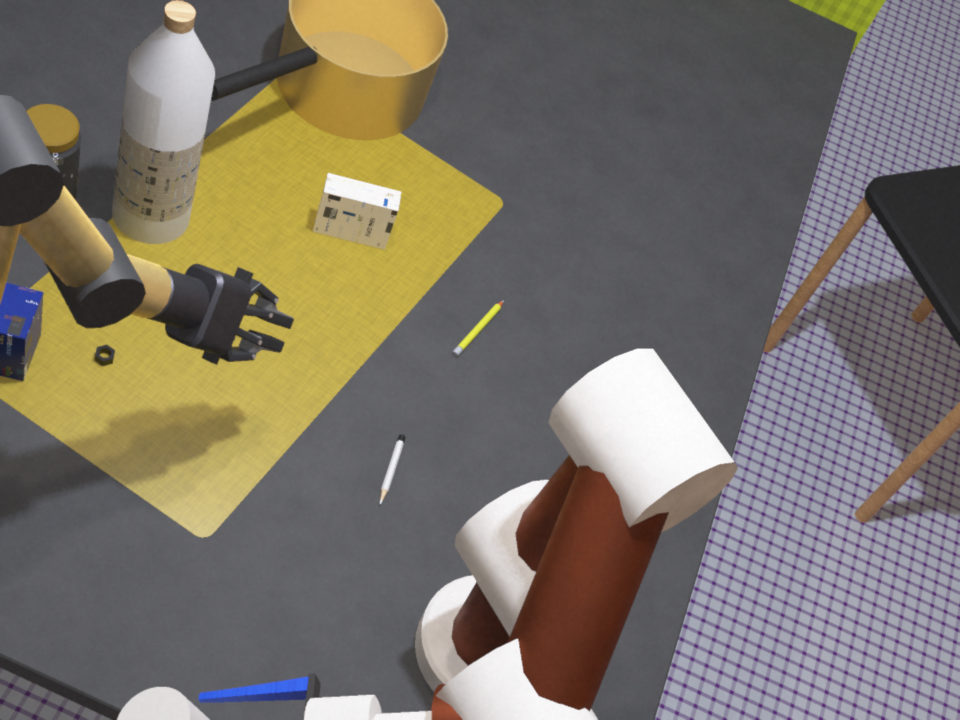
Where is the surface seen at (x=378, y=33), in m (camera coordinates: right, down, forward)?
(-0.135, -0.433, 1.954)

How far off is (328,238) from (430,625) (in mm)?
519

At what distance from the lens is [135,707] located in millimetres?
1208

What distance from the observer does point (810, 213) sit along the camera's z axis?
10.103 feet

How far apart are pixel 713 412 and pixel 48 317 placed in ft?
2.522

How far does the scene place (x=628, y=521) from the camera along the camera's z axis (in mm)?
1164

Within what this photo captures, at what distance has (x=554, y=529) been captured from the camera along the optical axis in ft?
3.937

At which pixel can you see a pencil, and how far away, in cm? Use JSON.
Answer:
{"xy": [392, 466], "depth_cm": 158.0}

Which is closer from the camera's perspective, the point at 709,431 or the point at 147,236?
the point at 709,431

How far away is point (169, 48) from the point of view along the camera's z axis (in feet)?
4.819

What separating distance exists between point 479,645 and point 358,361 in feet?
1.296

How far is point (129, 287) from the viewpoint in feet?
4.031

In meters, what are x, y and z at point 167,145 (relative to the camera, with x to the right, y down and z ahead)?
(-0.328, -0.225, 1.546)

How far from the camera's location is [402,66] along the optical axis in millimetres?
1948

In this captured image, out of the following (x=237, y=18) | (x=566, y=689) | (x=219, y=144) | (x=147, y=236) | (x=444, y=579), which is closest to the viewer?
(x=566, y=689)

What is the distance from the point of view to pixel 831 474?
268.6 centimetres

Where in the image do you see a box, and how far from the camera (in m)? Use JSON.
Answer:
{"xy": [357, 211], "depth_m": 1.712}

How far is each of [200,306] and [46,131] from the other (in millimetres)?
374

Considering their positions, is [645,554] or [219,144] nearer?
[645,554]
